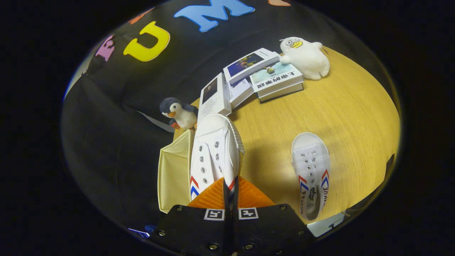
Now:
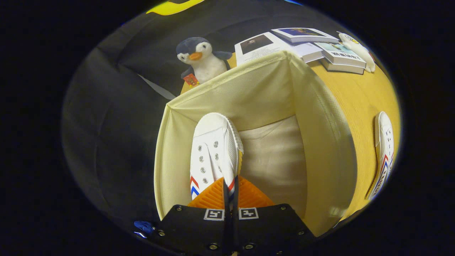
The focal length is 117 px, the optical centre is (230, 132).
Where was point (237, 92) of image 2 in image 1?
[183, 145]
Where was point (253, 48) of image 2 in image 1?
[207, 98]
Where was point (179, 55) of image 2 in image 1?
[162, 113]
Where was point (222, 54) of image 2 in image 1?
[188, 108]
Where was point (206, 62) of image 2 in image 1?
[180, 115]
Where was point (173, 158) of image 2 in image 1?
[165, 173]
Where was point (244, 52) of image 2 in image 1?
[203, 102]
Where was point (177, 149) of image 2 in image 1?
[167, 169]
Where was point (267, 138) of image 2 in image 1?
hidden
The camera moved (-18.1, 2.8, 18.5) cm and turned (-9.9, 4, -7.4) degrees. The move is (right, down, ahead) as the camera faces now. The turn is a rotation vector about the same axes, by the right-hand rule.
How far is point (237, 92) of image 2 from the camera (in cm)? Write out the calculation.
In image 1: (183, 145)
Lens distortion: too large to triangulate
Estimated depth: about 14.5 cm
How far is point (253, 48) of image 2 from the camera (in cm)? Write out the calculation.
In image 1: (207, 98)
Lens distortion: too large to triangulate
Estimated depth: about 26.5 cm
